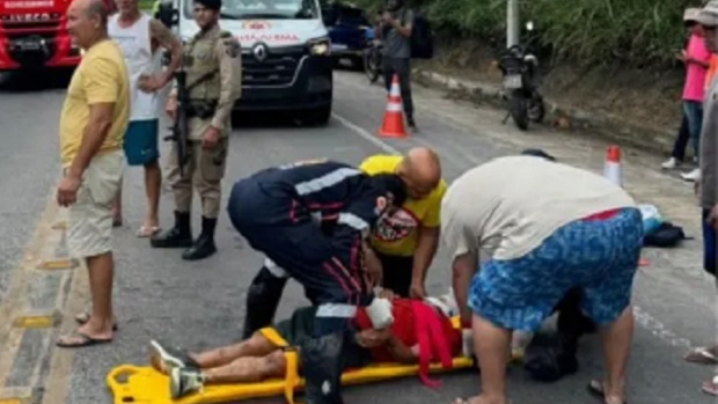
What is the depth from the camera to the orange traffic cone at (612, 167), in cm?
805.5
